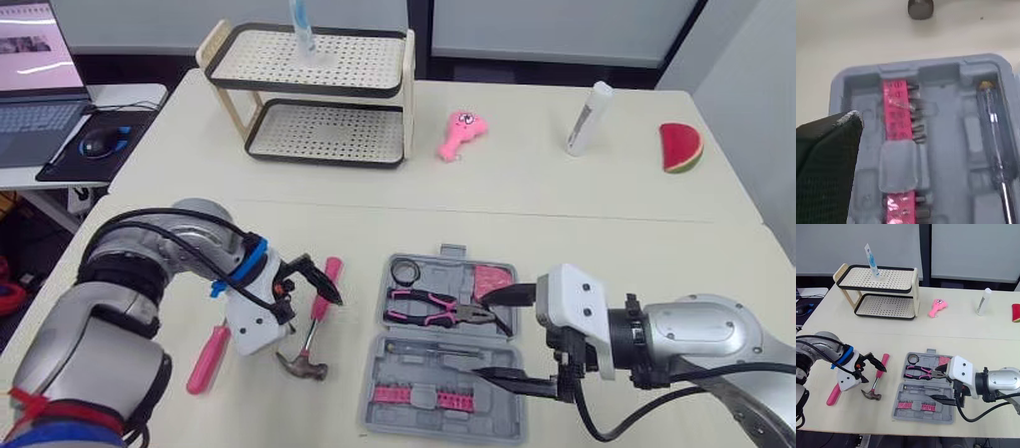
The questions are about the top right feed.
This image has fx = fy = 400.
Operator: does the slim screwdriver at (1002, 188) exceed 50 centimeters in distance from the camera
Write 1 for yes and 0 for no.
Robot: 0
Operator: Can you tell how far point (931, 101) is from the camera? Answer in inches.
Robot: About 10.3 inches.
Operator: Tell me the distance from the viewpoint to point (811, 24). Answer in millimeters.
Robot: 323 millimeters.
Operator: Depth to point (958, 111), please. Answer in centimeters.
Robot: 25.5 centimeters from the camera.
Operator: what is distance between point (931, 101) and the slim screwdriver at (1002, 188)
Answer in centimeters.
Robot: roughly 7.6 centimeters
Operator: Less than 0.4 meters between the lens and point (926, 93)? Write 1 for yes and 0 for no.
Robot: 1
